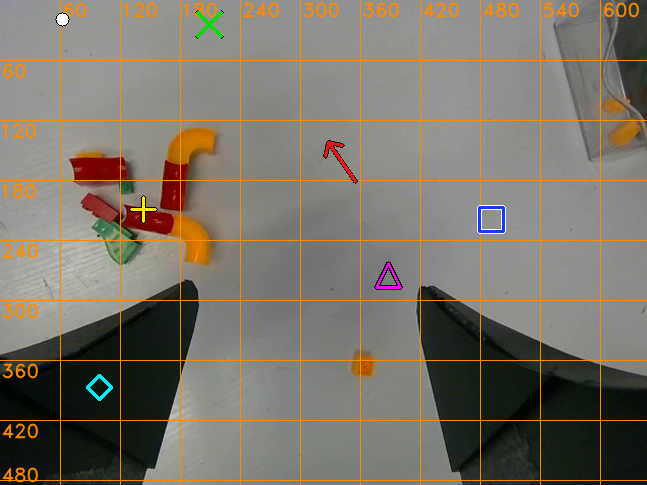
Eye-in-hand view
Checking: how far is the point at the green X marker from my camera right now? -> About 0.312 m
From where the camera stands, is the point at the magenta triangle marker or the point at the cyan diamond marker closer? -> The point at the cyan diamond marker
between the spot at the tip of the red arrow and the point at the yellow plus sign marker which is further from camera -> The spot at the tip of the red arrow
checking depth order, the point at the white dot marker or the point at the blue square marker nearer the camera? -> The point at the white dot marker
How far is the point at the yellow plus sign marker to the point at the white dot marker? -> About 0.150 m
